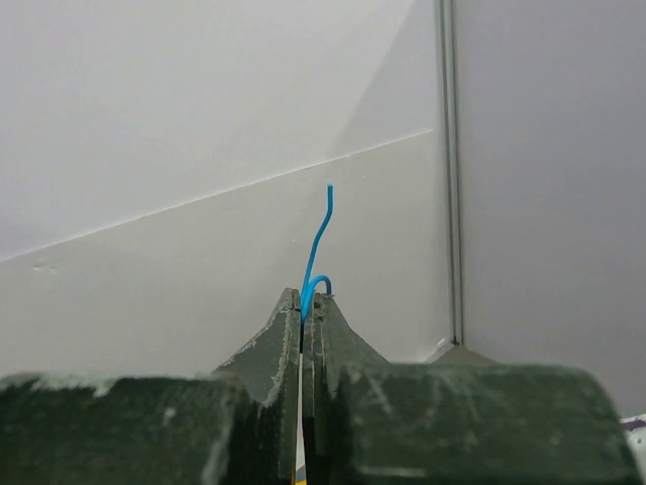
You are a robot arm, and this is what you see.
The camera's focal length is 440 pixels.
The estimated depth of the spot at x=113, y=103 from the camera is 58 cm.
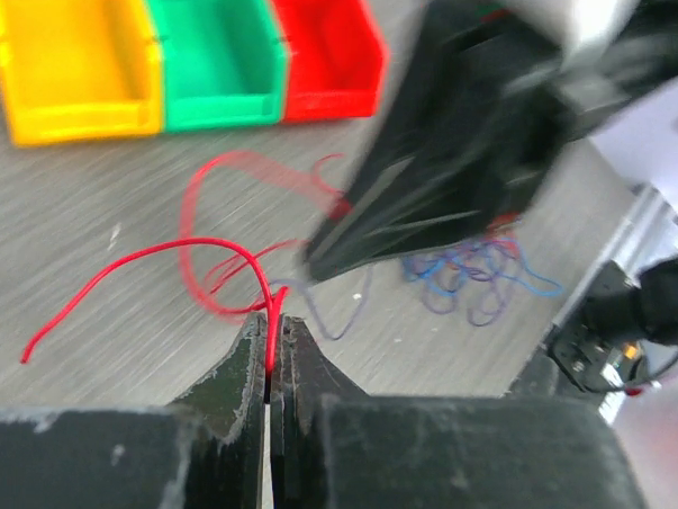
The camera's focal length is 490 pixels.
The estimated depth of the spot at x=360, y=247 from the camera is 22 cm.
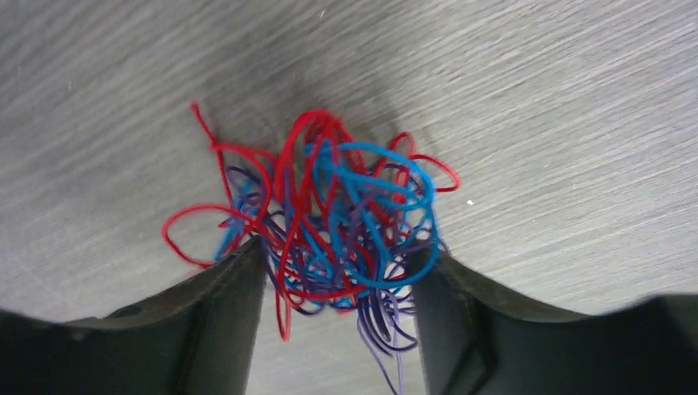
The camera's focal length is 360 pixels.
The estimated depth of the spot at x=468, y=281 from the camera is 9 cm.
